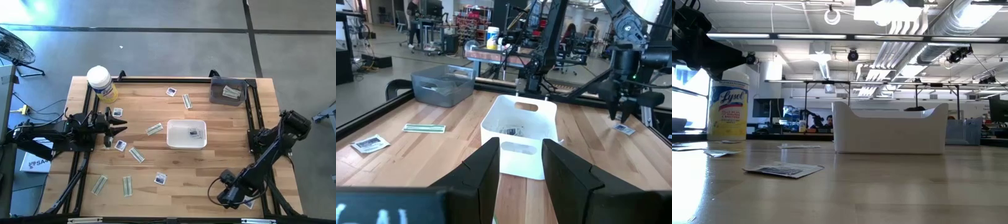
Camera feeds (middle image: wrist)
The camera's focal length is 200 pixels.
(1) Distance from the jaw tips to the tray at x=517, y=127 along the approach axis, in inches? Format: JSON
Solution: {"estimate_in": 14.4}
